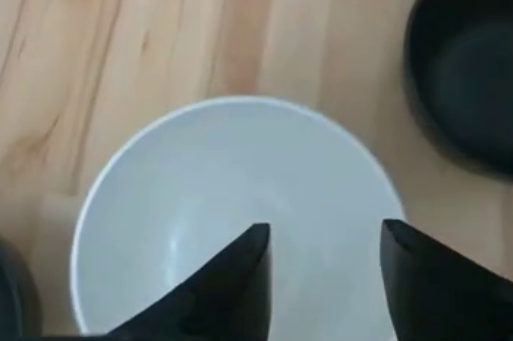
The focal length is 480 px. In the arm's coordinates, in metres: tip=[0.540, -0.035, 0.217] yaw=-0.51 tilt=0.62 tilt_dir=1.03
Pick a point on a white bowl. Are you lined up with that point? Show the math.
White bowl: at (241, 161)
Going straight down, the gripper lands at: (292, 272)
Gap right in the image ≈ -0.029 m
Gap up in the image ≈ 0.056 m
Image right, in the arm's axes = (cos(yaw), sin(yaw)) = (cos(-0.51), sin(-0.51)) = (0.873, -0.488)
Image up, in the arm's axes = (-sin(yaw), cos(yaw)) = (0.488, 0.873)
Move = gap right × image right + gap up × image up = -0.029 × (0.873, -0.488) + 0.056 × (0.488, 0.873) = (0.002, 0.063) m
New position = tip + move = (0.540, -0.035) + (0.002, 0.063) = (0.542, 0.028) m
Length of the move = √(0.002² + 0.063²) = 0.063 m
Lined up (within 0.02 m)? 0.063 ≥ 0.02, so no
